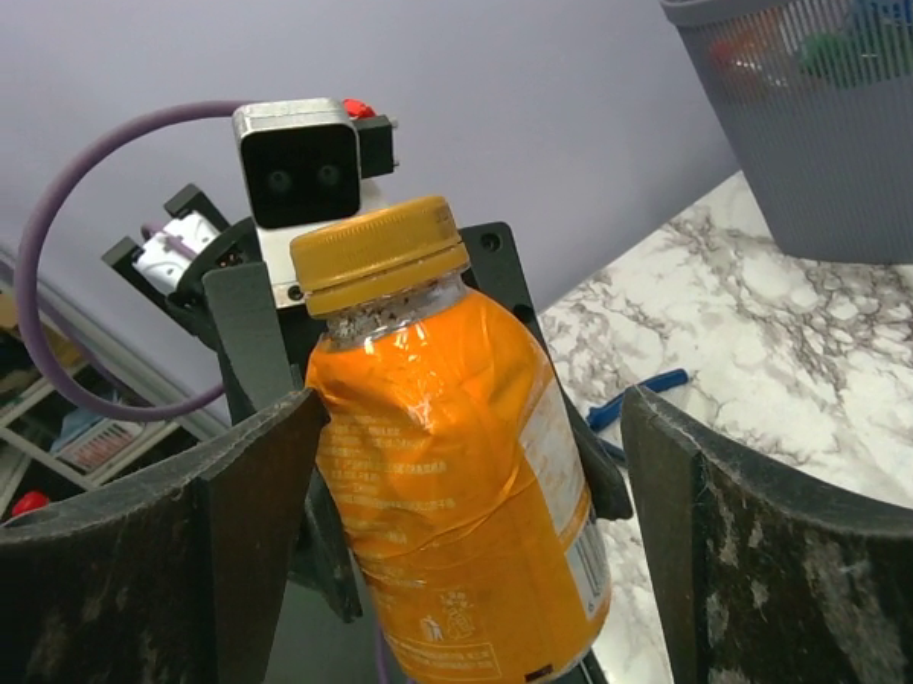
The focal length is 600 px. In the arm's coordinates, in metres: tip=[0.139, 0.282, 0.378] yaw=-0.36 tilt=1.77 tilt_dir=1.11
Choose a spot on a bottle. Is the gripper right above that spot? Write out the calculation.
Bottle: at (448, 459)
Going straight down, the gripper lands at: (469, 401)
Gap right in the image: about 0.004 m
Gap up in the image: about -0.028 m
Image right, in the arm's axes = (cos(yaw), sin(yaw)) = (cos(-0.36), sin(-0.36)) = (0.936, -0.352)
Image up, in the arm's axes = (-sin(yaw), cos(yaw)) = (0.352, 0.936)
Move = gap right * image right + gap up * image up = 0.004 * (0.936, -0.352) + (-0.028) * (0.352, 0.936) = (-0.006, -0.028) m
Goal = tip + move = (0.139, 0.282) + (-0.006, -0.028) = (0.133, 0.254) m
Length of the move = sqrt((-0.006)^2 + (-0.028)^2) = 0.029 m
Lined up (within 0.02 m)? 0.029 >= 0.02, so no
